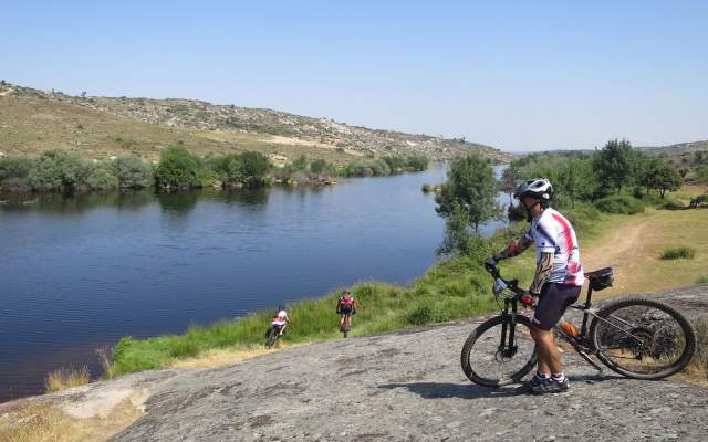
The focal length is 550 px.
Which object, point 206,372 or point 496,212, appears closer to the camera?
point 206,372

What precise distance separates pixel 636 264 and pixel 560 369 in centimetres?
3126

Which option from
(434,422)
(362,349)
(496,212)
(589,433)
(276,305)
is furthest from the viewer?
(496,212)

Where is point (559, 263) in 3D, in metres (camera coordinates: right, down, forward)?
(2.52, 0.52, 6.79)

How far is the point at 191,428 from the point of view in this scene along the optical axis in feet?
31.2

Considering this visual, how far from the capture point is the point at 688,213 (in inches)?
2313

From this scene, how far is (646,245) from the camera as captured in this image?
135 ft

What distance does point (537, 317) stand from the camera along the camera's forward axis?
22.7 feet

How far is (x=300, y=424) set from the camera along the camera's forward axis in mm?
8539

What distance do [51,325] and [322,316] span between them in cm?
1665

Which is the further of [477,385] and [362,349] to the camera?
[362,349]

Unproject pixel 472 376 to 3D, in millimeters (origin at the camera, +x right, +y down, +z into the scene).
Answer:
(1721, 2249, 7980)

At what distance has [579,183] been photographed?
224ft

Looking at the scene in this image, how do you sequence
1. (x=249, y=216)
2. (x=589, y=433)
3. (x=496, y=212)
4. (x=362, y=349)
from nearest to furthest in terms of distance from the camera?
(x=589, y=433)
(x=362, y=349)
(x=496, y=212)
(x=249, y=216)

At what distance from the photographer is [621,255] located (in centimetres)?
3806

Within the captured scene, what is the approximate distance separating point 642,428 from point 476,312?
51.4 feet

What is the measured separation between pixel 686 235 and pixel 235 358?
40042mm

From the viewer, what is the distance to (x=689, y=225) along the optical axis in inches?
1980

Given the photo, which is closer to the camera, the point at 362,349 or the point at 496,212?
the point at 362,349

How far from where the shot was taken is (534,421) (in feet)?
22.2

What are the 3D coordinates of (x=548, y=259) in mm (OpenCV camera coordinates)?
(2353, 462, 6684)

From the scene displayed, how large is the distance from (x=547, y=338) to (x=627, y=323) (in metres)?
1.37

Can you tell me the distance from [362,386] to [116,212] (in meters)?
66.3
